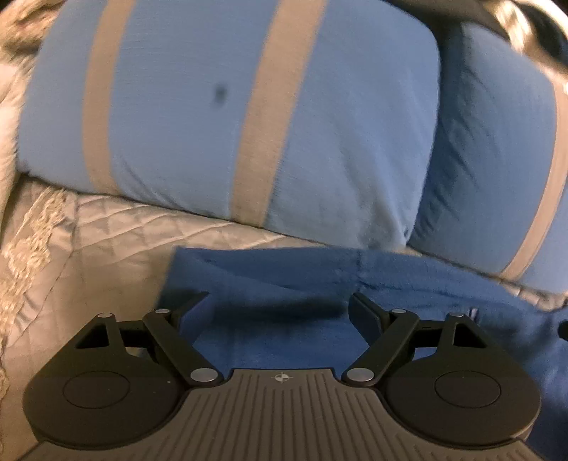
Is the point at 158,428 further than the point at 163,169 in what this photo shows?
No

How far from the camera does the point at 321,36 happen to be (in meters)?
0.19

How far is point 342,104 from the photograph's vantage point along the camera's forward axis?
0.22 metres

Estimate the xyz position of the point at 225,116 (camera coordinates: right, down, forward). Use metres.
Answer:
(-0.055, -0.115, 0.224)

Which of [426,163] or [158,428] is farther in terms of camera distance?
[426,163]

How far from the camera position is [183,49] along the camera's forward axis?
0.19m

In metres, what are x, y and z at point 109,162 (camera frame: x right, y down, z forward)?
(-0.204, -0.088, 0.248)

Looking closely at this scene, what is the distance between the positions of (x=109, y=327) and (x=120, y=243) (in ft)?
0.76

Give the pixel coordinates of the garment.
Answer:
(284, 283)

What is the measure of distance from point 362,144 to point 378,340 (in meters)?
0.20

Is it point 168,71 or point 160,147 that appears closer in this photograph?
point 168,71

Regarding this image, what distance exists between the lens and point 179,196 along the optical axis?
28.1cm

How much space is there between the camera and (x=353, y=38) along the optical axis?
0.635 feet

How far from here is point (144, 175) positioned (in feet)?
0.85

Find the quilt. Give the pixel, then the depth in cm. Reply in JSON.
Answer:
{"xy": [117, 231], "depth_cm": 27.7}

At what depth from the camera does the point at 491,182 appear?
0.23m

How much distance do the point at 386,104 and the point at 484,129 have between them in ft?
0.40

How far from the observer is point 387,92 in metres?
0.21

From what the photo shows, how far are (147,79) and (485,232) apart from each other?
16.60 inches
